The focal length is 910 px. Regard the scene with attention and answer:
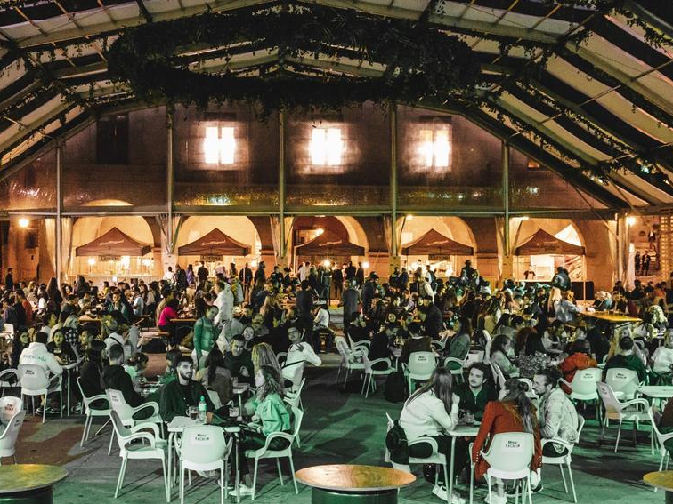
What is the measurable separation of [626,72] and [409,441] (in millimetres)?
11124

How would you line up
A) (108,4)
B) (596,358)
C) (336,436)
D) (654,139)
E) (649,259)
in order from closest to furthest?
(336,436)
(596,358)
(108,4)
(654,139)
(649,259)

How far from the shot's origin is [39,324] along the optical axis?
15808 mm

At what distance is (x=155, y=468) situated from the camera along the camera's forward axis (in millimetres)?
7767

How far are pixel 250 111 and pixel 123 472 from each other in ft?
56.3

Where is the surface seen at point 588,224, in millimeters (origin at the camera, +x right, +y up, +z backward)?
(6728, 731, -25016)

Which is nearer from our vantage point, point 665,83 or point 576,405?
point 576,405

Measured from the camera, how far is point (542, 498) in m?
7.09

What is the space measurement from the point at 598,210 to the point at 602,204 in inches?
7.5

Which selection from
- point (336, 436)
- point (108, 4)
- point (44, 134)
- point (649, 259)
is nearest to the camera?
point (336, 436)

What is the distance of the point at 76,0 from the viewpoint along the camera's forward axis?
13882 mm

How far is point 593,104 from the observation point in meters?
18.4

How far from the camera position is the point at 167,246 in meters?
22.7

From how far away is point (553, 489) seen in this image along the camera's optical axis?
7.35 metres

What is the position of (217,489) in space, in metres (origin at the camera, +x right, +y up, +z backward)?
(-0.94, -1.89, -7.17)

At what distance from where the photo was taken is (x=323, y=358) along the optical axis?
50.2ft

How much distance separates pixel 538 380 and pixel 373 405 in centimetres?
412

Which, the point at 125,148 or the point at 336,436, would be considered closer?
the point at 336,436

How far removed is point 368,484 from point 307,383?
824 cm

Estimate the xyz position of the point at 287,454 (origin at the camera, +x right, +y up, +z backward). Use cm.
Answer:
(-38, -159, -713)

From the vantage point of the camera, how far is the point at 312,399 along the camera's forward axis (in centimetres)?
1143

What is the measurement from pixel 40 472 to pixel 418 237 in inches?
886

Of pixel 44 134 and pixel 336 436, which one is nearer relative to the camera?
pixel 336 436
